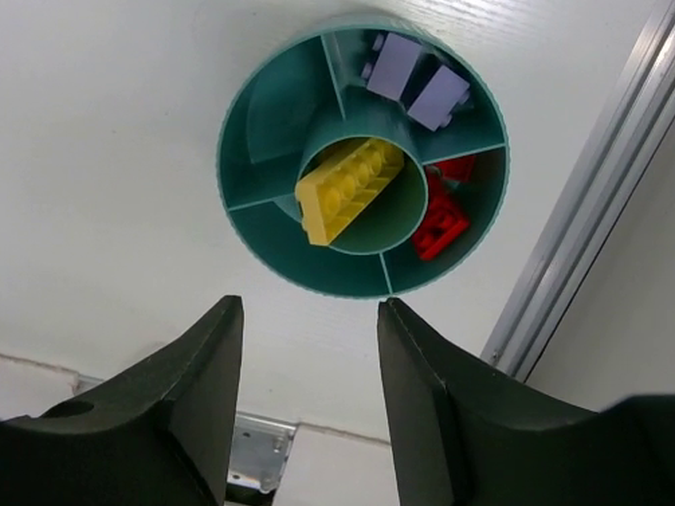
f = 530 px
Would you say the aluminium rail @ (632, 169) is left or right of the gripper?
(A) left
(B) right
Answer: (B) right
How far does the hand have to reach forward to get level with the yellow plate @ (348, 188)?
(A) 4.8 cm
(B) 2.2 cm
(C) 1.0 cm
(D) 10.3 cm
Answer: (D) 10.3 cm
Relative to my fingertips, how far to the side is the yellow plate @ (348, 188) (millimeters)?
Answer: right: 18 mm
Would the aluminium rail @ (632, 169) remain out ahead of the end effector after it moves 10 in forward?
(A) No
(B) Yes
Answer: (A) No
